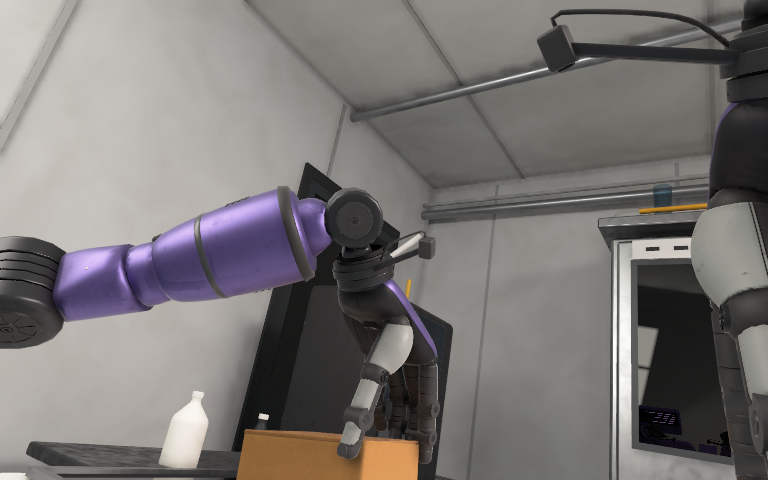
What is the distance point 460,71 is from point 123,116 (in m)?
1.72

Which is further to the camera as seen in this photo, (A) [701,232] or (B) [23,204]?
(B) [23,204]

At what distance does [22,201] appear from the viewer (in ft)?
5.31

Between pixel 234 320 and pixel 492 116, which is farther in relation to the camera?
pixel 492 116

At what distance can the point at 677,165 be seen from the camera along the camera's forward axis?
307.5cm

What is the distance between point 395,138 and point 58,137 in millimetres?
2161

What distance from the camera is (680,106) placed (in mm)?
2647

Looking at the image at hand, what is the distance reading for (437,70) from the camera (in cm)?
271.0

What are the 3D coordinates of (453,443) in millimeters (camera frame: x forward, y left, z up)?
(3175, -460, -1347)

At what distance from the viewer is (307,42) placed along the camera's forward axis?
2.68 metres

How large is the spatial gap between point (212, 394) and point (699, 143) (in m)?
3.08

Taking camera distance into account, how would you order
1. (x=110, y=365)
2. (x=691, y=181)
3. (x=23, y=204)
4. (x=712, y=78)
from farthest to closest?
1. (x=691, y=181)
2. (x=712, y=78)
3. (x=110, y=365)
4. (x=23, y=204)

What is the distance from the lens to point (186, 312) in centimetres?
210.2

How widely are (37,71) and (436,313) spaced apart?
108.87 inches

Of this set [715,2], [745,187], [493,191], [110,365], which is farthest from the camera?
[493,191]

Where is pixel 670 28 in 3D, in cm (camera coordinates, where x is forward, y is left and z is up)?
(218.8, -130.7, 96.5)

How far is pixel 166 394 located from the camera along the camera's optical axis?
2.00m

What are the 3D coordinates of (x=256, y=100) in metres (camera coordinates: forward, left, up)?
(2.499, 0.665, 0.727)

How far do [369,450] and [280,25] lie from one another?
2.49 metres

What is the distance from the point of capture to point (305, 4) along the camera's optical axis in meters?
2.42

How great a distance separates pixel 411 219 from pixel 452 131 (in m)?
0.81

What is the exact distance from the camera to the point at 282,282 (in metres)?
0.66

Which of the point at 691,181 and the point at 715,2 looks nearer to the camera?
the point at 715,2
